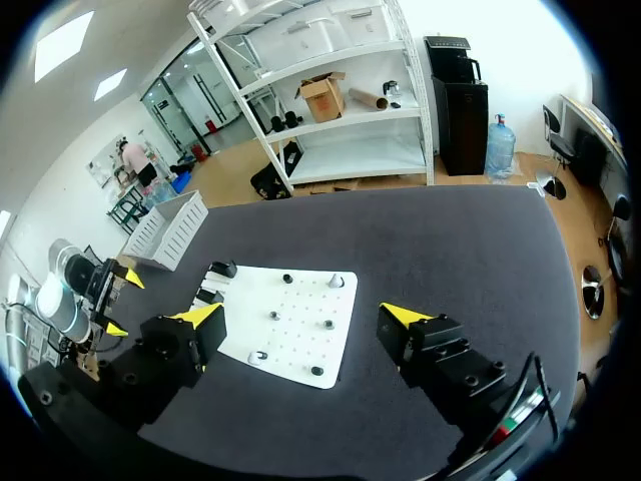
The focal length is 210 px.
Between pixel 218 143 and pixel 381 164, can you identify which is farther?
pixel 218 143

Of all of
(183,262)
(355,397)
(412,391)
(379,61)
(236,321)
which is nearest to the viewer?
(412,391)

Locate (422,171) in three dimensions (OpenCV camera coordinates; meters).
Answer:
(0.777, -0.427, 1.259)

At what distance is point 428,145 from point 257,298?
4.319ft

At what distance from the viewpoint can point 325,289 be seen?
28.7 cm

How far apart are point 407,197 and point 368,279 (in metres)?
0.17

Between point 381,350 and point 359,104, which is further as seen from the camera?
point 359,104

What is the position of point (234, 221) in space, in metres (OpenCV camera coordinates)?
(-0.179, -0.030, 0.495)

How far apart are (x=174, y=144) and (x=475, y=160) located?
185.86 inches

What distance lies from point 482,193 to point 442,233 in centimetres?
13.2

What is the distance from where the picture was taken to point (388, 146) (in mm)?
1523

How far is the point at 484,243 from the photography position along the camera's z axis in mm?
230

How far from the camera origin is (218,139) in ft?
12.27

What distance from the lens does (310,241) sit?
0.36 metres

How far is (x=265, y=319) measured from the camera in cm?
28.7

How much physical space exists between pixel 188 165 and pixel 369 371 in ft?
14.71

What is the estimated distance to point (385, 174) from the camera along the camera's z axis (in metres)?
1.39

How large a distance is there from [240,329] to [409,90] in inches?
68.42

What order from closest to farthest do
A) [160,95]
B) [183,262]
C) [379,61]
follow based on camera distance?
1. [183,262]
2. [379,61]
3. [160,95]

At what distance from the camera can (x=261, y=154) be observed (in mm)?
2705

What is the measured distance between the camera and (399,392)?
0.549 ft

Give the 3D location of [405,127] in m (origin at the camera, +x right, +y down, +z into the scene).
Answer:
(0.805, -0.888, 1.477)

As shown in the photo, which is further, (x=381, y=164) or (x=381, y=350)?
(x=381, y=164)
